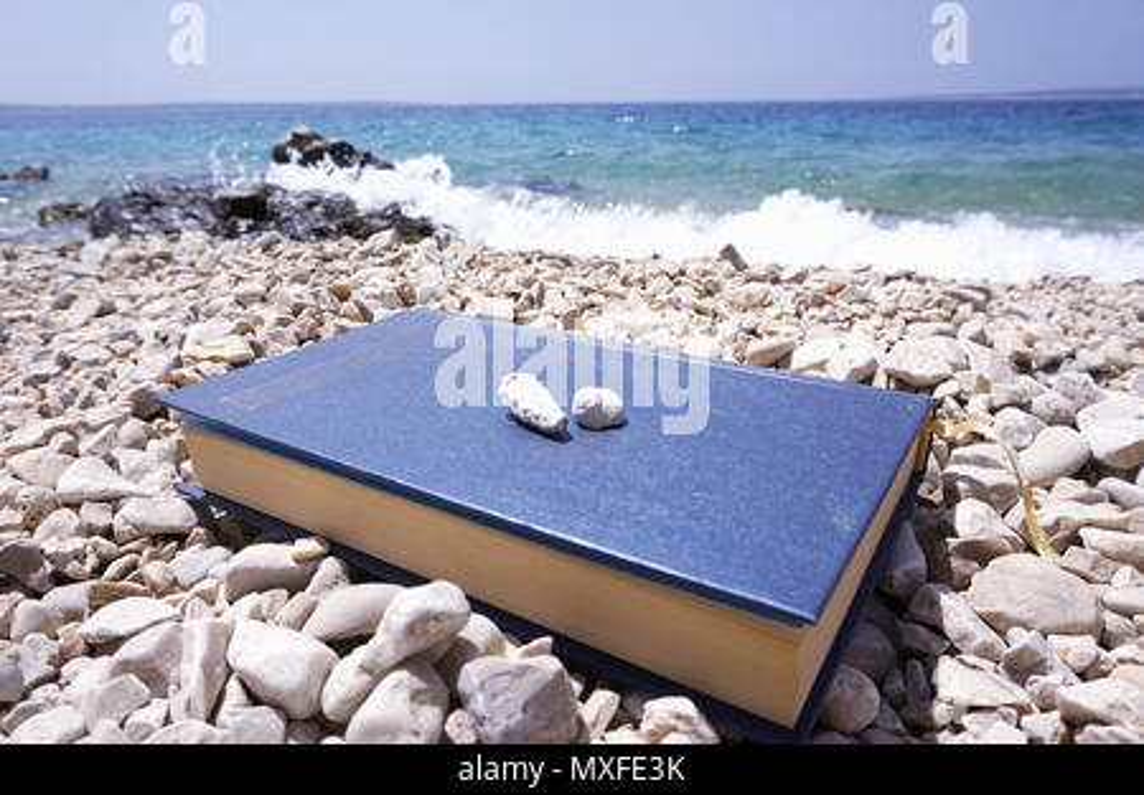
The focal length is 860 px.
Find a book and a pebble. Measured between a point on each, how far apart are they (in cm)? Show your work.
Book: at (583, 509), depth ≈ 23.3 cm
Pebble: at (395, 643), depth ≈ 21.3 cm
Difference across the image ≈ 5.6 cm
Depth difference = 23.3 - 21.3 = 2.0 cm
Distance = sqrt(difference across the image^2 + depth difference^2) = sqrt(5.6^2 + 2.0^2) = 5.9 cm
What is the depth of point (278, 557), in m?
0.276
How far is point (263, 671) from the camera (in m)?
0.222
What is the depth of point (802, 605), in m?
0.193
